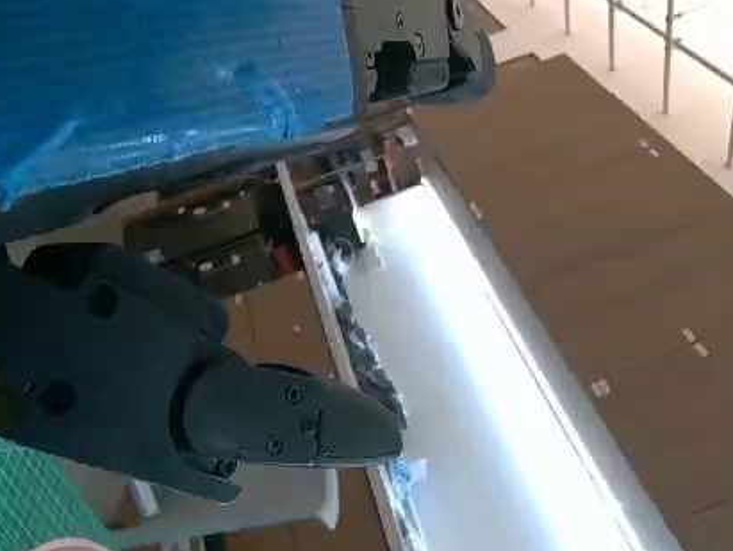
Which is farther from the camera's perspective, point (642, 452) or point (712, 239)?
point (712, 239)

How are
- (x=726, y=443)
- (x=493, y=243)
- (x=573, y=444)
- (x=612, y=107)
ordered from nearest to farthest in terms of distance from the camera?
(x=726, y=443) → (x=573, y=444) → (x=493, y=243) → (x=612, y=107)

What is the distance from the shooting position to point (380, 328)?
299.7 cm

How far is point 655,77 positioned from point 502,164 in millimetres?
1223

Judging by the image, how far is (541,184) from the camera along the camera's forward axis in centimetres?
278.5

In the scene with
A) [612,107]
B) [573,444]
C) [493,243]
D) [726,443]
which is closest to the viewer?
[726,443]

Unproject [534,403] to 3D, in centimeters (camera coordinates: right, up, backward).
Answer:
(61.3, -47.0, -253.7)

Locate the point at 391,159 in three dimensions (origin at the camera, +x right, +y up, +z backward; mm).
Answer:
(137, 627, -3816)

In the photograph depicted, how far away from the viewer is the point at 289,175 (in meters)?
3.848

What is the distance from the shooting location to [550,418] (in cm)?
247.7

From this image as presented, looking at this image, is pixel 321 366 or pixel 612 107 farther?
pixel 612 107

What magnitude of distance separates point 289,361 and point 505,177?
1168mm

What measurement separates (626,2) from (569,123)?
1171 mm

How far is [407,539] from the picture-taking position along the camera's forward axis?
2.044 m

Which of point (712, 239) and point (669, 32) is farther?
point (669, 32)

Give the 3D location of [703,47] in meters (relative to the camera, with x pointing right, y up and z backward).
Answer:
(1.568, 1.061, -3.231)

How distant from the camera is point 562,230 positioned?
2570mm

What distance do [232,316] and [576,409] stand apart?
1.336 meters

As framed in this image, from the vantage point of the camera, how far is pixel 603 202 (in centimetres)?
261.9

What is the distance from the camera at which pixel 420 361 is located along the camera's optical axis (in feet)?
9.235

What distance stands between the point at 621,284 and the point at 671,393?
45.6 centimetres

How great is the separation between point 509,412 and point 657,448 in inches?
28.48

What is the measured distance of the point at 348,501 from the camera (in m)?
2.086
